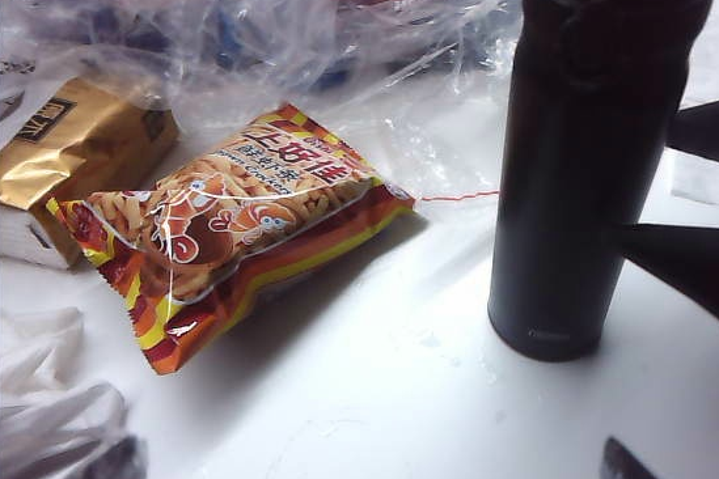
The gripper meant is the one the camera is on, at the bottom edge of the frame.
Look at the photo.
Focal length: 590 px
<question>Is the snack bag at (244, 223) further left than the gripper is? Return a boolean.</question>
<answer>True</answer>
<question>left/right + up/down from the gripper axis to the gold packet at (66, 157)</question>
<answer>Move the gripper 20.7 centimetres left and 6.0 centimetres down.</answer>
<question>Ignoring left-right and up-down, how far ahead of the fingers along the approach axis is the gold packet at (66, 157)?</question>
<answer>Looks like 26.5 centimetres.</answer>
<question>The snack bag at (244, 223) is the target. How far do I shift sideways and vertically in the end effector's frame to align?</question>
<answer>The alignment correction needed for the snack bag at (244, 223) in the gripper's frame is 8.6 centimetres left and 7.0 centimetres down.</answer>
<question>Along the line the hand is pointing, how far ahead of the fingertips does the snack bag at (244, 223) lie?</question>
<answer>20.4 centimetres or so.</answer>
